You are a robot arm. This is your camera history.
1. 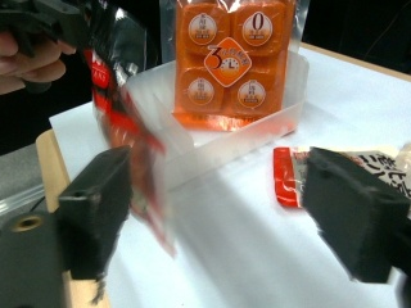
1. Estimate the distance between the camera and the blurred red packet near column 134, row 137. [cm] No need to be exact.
16 cm.
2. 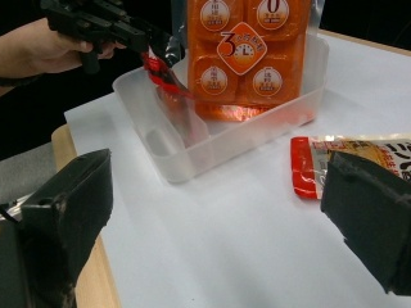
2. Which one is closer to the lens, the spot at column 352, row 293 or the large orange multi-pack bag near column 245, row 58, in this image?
The spot at column 352, row 293.
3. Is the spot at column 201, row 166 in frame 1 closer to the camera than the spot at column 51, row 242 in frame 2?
No.
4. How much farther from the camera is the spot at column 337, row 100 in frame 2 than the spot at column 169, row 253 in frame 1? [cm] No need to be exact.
12 cm.
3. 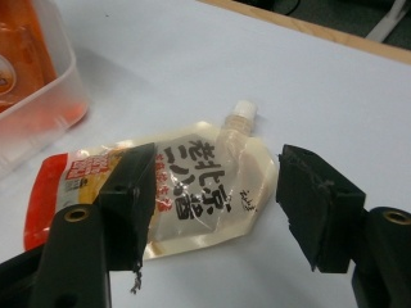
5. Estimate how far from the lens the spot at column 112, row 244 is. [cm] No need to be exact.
7 cm.
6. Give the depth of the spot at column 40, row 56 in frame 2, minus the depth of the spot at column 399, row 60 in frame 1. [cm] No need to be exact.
-107 cm.
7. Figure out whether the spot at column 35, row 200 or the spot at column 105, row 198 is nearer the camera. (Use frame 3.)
The spot at column 105, row 198.
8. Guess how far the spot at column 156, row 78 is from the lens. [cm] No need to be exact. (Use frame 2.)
31 cm.
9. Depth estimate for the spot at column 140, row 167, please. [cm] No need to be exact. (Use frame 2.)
36 cm.
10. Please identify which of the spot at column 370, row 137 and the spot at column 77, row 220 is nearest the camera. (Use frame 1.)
The spot at column 77, row 220.
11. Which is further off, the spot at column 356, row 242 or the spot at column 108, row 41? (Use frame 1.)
The spot at column 108, row 41.
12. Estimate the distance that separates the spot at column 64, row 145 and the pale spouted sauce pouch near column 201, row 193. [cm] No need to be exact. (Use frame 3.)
12 cm.
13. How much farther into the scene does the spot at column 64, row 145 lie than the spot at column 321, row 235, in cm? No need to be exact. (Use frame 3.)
14 cm.
